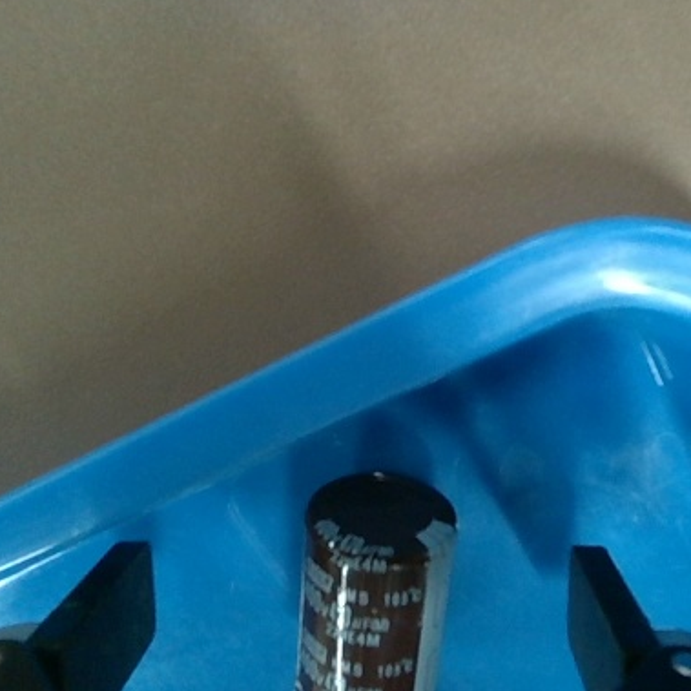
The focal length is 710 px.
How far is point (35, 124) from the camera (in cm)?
13.4
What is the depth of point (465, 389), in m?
0.14
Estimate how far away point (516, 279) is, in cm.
10.1
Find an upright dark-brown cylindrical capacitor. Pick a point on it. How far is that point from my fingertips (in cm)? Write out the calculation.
Where the fingertips would meet: at (360, 586), depth ≈ 16.4 cm
Upright dark-brown cylindrical capacitor: at (372, 626), depth ≈ 12.9 cm
Ahead = object depth - fingertip depth = 12.9 - 16.4 = -3.5 cm
Right of the fingertips ≈ 0.4 cm
Down from the fingertips ≈ -0.6 cm
Straight-line distance = √(ahead² + right² + down²) = √((-3.5)² + 0.4² + (-0.6)²) = 3.6 cm
